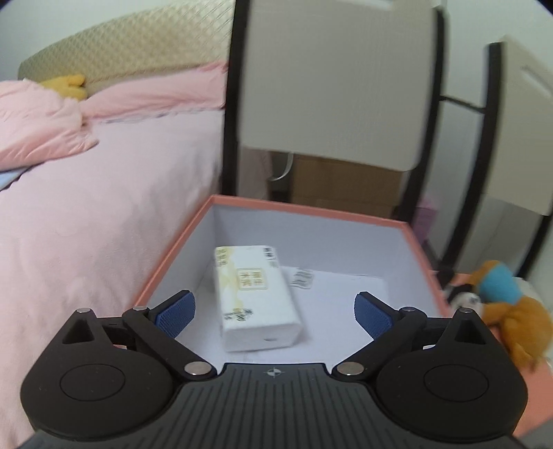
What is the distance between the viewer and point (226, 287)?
0.29 meters

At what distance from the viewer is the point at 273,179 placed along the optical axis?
0.94 metres

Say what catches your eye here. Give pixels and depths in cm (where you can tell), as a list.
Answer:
- pink bed [104, 207]: 23.4 cm
- open pink box [173, 247]: 27.3 cm
- orange plush [512, 311]
- white tissue pack [258, 297]: 28.8 cm

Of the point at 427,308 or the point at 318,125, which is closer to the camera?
the point at 427,308

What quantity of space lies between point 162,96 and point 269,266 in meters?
0.69

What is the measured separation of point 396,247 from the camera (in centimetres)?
37.7

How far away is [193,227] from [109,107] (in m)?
0.71

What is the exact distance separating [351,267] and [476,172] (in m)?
0.30

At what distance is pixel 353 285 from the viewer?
1.324 ft

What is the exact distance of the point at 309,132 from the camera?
0.37m

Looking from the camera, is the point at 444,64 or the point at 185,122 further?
the point at 185,122

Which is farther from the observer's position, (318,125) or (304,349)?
(318,125)

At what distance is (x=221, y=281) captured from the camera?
302mm

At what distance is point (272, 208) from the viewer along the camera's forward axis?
37.8 cm

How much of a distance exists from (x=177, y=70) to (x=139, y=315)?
1.20m

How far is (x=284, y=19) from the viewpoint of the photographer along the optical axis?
0.932ft

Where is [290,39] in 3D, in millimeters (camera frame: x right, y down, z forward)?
(25, -281, 300)

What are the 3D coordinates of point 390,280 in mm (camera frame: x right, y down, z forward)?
(188, 79, 383)
